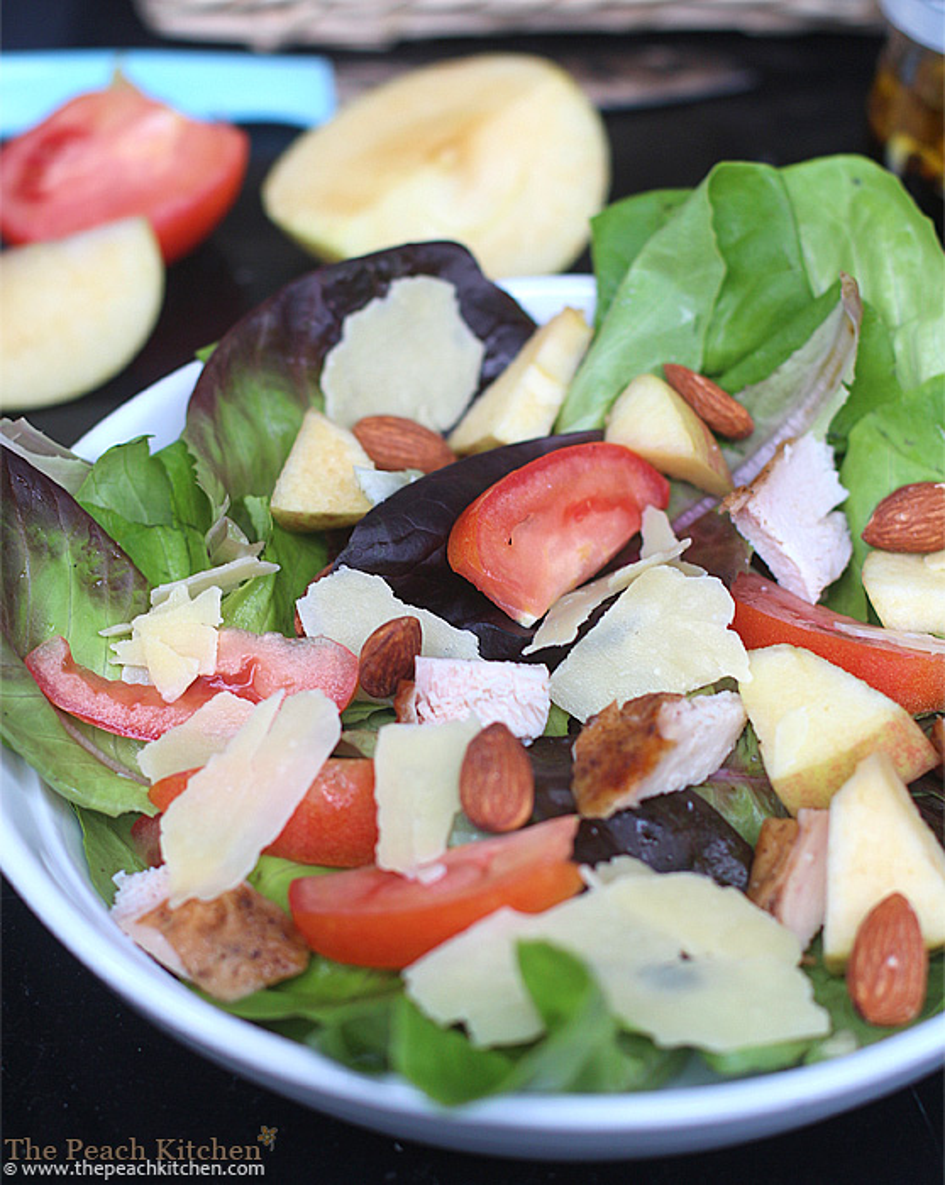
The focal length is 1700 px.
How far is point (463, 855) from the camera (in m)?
0.247
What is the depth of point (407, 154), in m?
0.471
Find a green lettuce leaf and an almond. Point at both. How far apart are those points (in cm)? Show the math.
Green lettuce leaf: at (652, 314), depth ≈ 34.3 cm
Almond: at (888, 964), depth ≈ 23.9 cm
Difference across the image ≈ 11.1 cm
Depth difference = 34.3 - 23.9 = 10.4 cm
Total distance = sqrt(difference across the image^2 + depth difference^2) = sqrt(11.1^2 + 10.4^2) = 15.2 cm
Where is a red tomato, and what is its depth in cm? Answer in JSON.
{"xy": [231, 674], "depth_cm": 28.1}
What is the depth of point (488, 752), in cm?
25.4
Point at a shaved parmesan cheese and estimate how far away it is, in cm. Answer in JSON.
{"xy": [635, 967], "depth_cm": 23.1}
